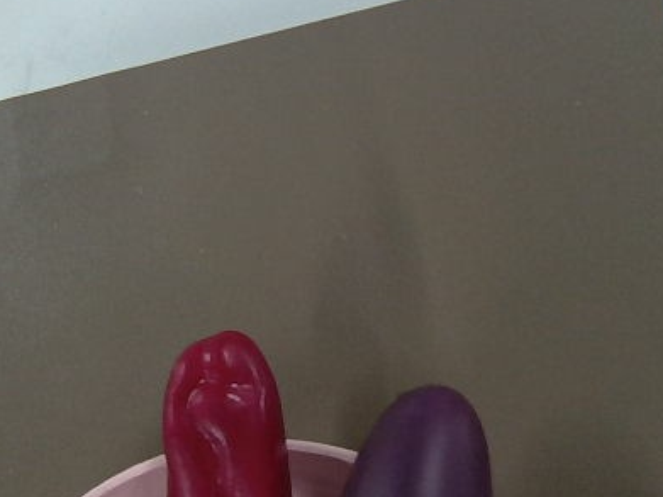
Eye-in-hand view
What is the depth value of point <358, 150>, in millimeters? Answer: 264
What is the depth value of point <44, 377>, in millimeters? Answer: 274
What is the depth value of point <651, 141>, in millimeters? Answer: 244
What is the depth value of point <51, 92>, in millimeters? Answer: 292
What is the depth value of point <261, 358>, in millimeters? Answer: 208
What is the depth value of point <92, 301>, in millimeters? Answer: 275
